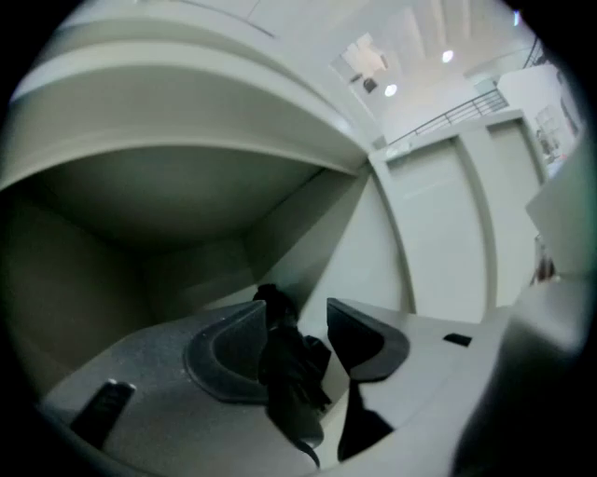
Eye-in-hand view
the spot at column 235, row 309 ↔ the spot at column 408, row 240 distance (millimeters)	163
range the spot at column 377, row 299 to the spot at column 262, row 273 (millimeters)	252
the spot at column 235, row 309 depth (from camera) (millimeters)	71
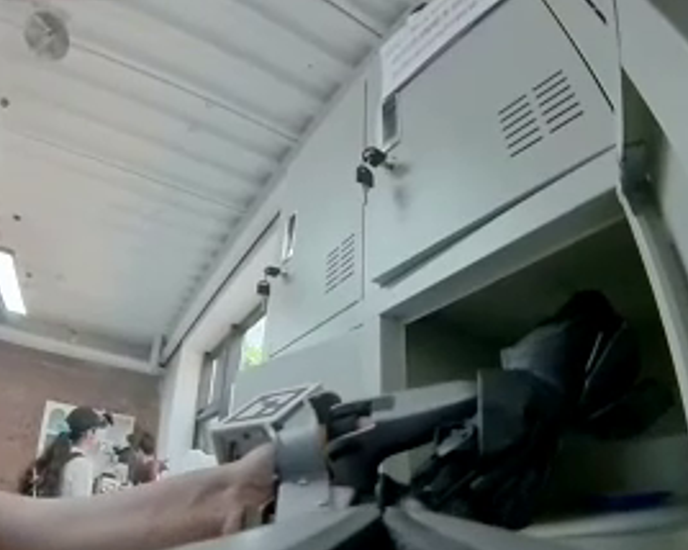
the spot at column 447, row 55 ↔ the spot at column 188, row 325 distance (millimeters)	3916
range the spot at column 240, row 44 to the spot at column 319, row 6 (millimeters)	413
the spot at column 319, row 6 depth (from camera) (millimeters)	1562
